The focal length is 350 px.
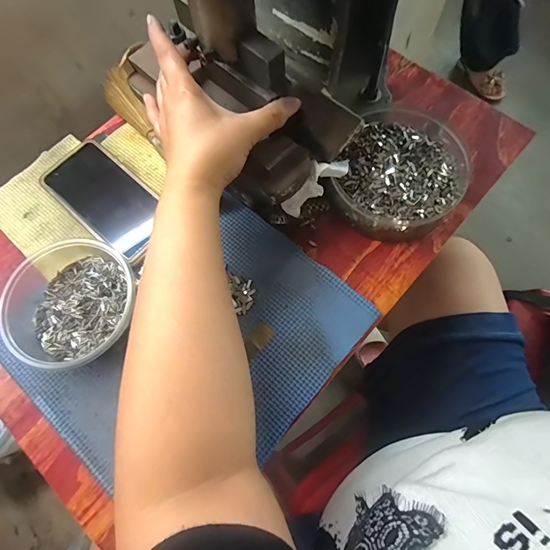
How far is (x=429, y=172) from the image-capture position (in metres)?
0.354

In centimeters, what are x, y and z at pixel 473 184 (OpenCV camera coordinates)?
(21.6, -9.8, 38.2)

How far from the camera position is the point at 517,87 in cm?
135.4

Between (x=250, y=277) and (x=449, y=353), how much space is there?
10.87 inches

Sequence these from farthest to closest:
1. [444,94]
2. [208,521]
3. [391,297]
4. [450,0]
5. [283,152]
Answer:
[450,0]
[444,94]
[391,297]
[283,152]
[208,521]

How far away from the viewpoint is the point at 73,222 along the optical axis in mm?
384

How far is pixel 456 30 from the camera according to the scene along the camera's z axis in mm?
1346

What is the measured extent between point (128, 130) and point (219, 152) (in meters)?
0.218

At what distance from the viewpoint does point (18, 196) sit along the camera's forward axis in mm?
398

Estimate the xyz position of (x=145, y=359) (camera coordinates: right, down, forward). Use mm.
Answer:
(-81, 53, 220)

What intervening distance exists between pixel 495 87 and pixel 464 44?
20.7 centimetres

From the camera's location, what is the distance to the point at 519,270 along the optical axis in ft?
3.909

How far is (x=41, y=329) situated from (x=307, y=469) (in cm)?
76.7

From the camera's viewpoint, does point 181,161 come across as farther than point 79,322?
No

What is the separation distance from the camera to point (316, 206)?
1.242ft

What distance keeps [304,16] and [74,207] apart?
11.69 inches

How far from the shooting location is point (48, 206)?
0.395m

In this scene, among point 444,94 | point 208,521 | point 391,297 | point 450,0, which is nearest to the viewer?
point 208,521

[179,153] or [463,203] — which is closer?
[179,153]

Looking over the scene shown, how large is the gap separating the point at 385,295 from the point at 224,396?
0.199m

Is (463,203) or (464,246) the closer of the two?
(463,203)

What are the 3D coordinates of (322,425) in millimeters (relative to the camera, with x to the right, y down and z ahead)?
(130, 408, 955)

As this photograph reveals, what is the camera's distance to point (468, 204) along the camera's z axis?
0.381m
